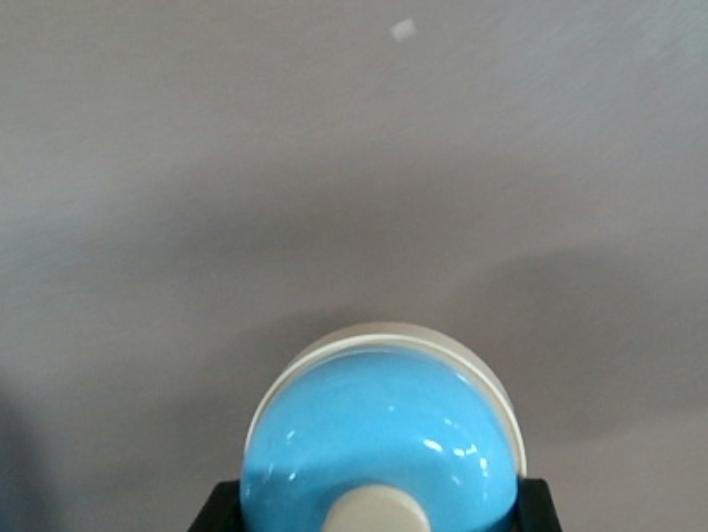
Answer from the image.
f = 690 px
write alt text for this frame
A glossy blue domed object with a cream rim and cream knob sits between black gripper fingers over a plain grey surface.
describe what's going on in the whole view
Looking at a mostly empty grey surface with soft shadows across it. At the bottom, a shiny blue dome with a cream rim and a round cream centre sits between two black gripper fingers, partly cut off by the frame. There's also a small pale square near the top and a dark blurry patch in the lower left corner.
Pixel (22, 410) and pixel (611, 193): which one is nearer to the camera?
pixel (611, 193)
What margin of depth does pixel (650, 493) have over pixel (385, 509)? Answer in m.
0.100
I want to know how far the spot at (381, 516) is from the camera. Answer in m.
0.124
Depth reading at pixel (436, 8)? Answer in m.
0.207
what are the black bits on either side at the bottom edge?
the gripper's fingers
